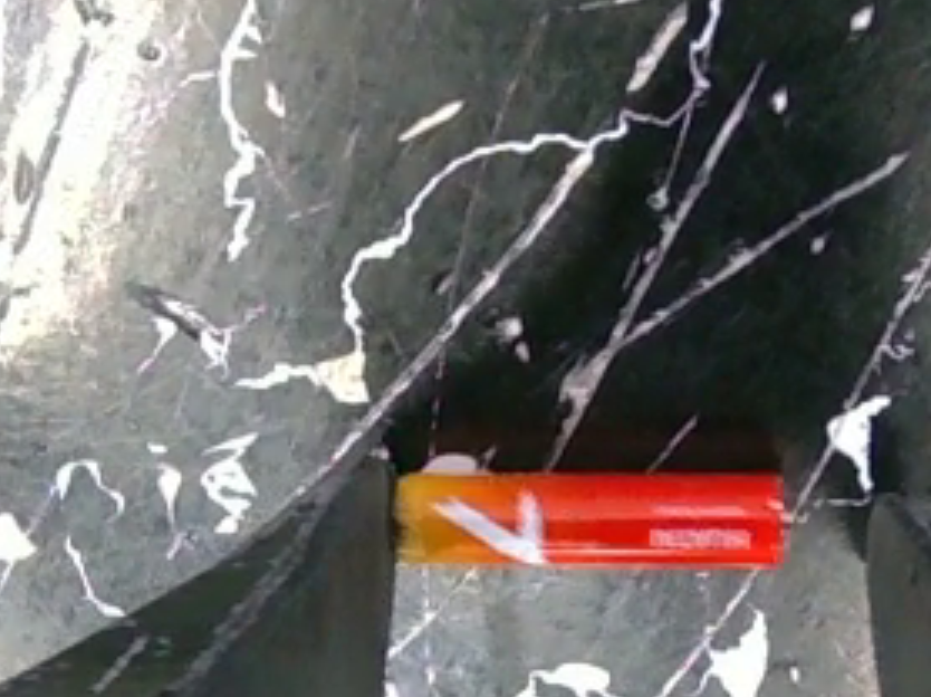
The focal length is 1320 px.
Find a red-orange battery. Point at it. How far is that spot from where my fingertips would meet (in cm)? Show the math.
Where the fingertips would meet: at (647, 533), depth ≈ 14.9 cm
Red-orange battery: at (584, 521), depth ≈ 14.5 cm
Ahead = object depth − fingertip depth = 14.5 − 14.9 = -0.4 cm
Right of the fingertips ≈ -0.7 cm
Down from the fingertips ≈ -0.2 cm
Total distance = √(ahead² + right² + down²) = √((-0.4)² + (-0.7)² + (-0.2)²) = 0.8 cm
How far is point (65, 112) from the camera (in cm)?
13.6
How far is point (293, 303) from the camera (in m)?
0.144
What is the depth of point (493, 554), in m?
0.146
